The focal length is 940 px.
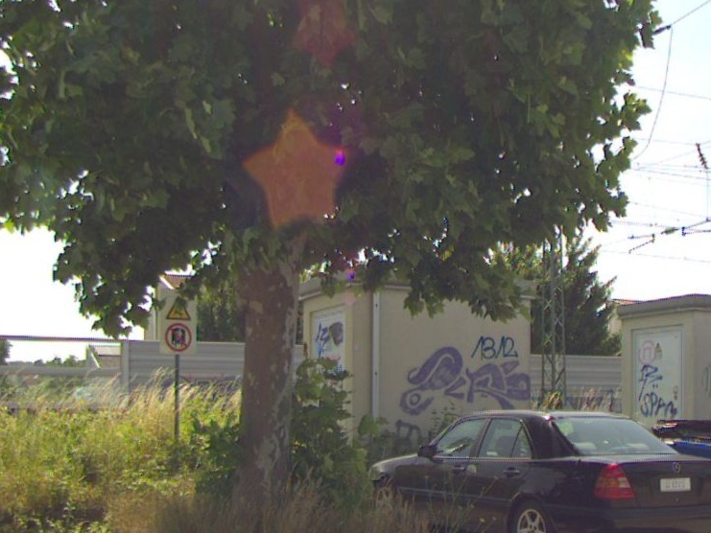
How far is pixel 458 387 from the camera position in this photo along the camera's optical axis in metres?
13.6

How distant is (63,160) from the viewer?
22.6 feet

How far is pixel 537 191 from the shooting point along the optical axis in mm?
8016

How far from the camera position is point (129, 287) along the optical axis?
895cm

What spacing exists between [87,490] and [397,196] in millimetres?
5355

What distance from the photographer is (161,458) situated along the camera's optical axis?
11.2 meters

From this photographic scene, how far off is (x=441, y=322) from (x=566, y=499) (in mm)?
5876

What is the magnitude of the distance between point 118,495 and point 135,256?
7.65 feet

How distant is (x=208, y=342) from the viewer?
2985 centimetres

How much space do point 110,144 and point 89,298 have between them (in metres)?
2.19

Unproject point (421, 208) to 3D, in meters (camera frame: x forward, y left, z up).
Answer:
(6.85, -0.47, 0.39)

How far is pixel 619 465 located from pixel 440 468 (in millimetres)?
1744

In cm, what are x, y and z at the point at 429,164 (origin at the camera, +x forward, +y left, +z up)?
(678, -52, 68)

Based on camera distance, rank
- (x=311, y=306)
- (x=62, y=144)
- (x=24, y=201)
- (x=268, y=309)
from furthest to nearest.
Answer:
(x=311, y=306) → (x=24, y=201) → (x=268, y=309) → (x=62, y=144)

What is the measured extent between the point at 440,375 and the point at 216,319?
21.6 metres

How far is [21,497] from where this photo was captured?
32.3 feet

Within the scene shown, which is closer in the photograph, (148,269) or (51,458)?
(148,269)

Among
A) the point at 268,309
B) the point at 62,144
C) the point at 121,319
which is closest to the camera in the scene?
the point at 62,144

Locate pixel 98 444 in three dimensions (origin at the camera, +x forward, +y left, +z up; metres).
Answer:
(10.86, 3.00, -1.98)

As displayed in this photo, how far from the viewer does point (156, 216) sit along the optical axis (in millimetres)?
8954

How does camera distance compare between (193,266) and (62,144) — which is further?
(193,266)

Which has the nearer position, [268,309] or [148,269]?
[268,309]

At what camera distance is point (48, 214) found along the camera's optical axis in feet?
26.3
